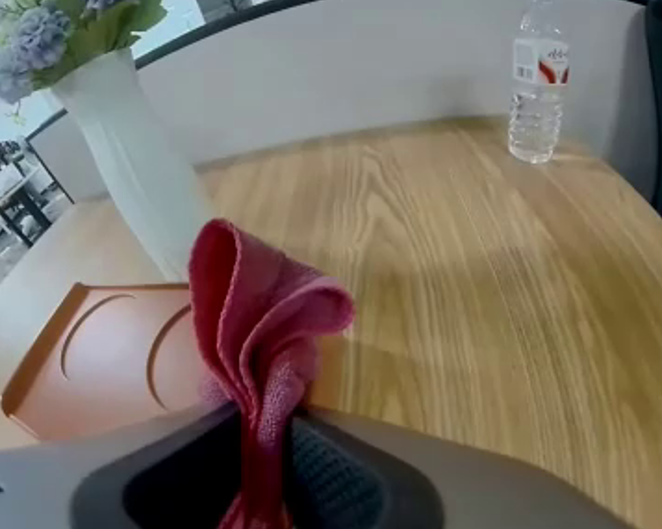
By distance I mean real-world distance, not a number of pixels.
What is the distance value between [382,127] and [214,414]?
532 millimetres

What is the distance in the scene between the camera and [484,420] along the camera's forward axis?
0.551ft

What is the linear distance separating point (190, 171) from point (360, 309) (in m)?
0.206

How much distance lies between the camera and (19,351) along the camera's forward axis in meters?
0.244

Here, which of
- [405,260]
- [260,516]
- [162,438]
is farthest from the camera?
[405,260]

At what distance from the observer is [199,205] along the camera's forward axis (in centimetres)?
25.4

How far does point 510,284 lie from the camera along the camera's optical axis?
0.235 m

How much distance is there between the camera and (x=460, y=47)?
0.389m

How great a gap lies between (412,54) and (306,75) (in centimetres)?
17.9

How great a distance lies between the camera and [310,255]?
30.0 cm

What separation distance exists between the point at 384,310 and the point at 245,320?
16.1cm

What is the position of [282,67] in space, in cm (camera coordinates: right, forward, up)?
(-6.9, 42.3, 34.0)

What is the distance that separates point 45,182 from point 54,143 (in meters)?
5.623

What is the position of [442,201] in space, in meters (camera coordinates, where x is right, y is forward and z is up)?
(0.131, 0.326, 0.072)

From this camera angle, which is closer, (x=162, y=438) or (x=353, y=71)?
(x=162, y=438)

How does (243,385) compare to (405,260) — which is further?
(405,260)

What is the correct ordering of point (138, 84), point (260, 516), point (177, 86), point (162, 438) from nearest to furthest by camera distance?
point (162, 438) → point (260, 516) → point (138, 84) → point (177, 86)

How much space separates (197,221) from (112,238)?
306 mm

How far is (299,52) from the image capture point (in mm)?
405

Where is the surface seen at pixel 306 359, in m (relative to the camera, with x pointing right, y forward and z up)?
(-0.008, 0.100, -0.035)

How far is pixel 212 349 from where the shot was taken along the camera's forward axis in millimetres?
97

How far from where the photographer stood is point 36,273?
0.382 m

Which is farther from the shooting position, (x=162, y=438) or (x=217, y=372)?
(x=217, y=372)
